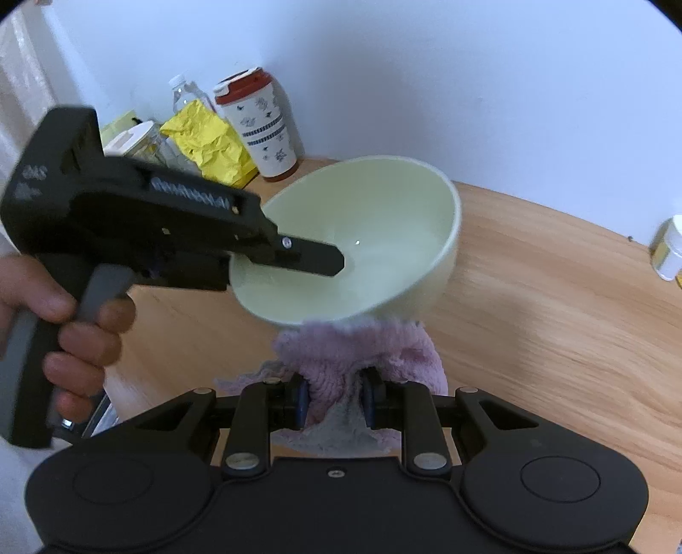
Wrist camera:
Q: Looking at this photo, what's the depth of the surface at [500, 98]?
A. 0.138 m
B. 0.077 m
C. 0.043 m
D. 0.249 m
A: D.
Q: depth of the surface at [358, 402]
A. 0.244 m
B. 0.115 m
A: B.
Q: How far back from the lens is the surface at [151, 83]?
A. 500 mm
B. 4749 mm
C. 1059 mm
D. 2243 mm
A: A.
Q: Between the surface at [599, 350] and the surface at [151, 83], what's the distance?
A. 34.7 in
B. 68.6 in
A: A.
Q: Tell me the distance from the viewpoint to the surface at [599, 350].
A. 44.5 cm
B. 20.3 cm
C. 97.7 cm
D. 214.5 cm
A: B.
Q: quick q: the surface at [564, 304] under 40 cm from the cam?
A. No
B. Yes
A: B.
